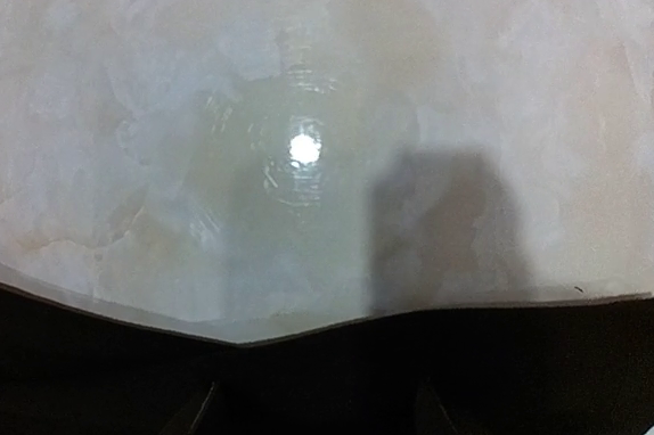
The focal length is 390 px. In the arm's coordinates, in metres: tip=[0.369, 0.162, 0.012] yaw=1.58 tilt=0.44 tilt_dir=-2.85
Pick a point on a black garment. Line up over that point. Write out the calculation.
Black garment: pixel (546, 390)
Spot straight below the gripper: (320, 401)
Offset right in the picture ~ 0.062 m
Offset up in the picture ~ 0.000 m
Picture right, in the arm's axes = (cos(yaw), sin(yaw)) = (cos(1.58), sin(1.58)) = (-0.009, 1.000)
Picture up, in the arm's axes = (-sin(yaw), cos(yaw)) = (-1.000, -0.009)
Move = offset right * picture right + offset up * picture up = 0.062 * (-0.009, 1.000) + 0.000 * (-1.000, -0.009) = (-0.001, 0.062) m
Target = tip + move = (0.369, 0.162) + (-0.001, 0.062) = (0.368, 0.224) m
Length of the move = sqrt((-0.001)**2 + 0.062**2) = 0.062 m
Lined up before the move (within 0.02 m)? 0.062 >= 0.02, so no
